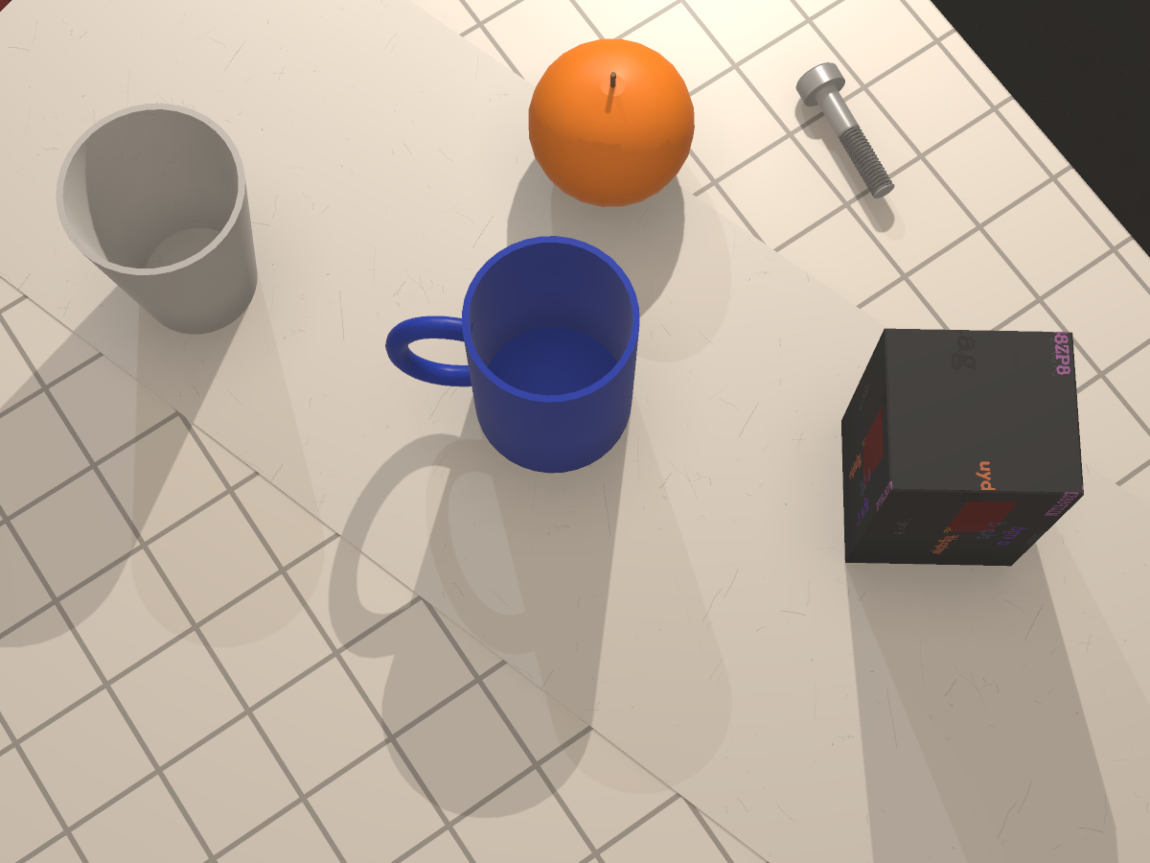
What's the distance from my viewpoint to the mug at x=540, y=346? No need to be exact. 84 cm.
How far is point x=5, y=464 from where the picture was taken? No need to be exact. 83 cm.
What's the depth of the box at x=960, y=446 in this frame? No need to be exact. 70 cm.
